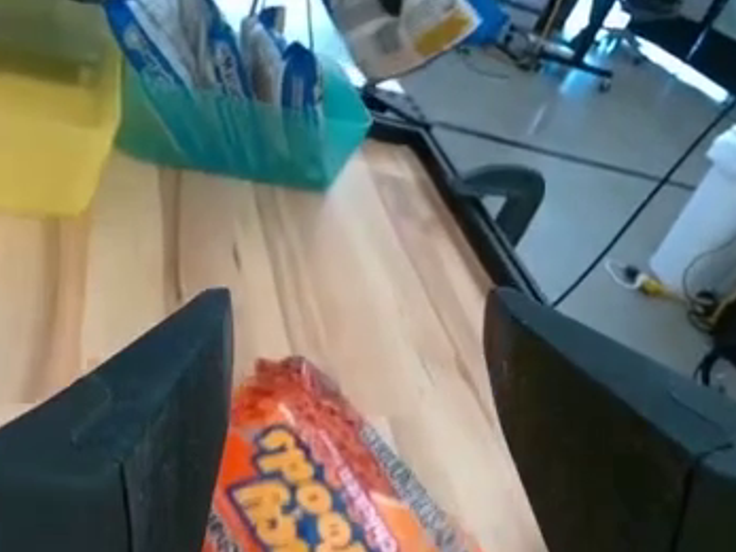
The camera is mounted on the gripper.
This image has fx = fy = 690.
Is the horizontal gap from the teal bin near 249,134 to the left edge bigger than half the image width? no
Would a gripper entering from the left border of the photo reach the teal bin near 249,134 sooner than one entering from the right border? yes
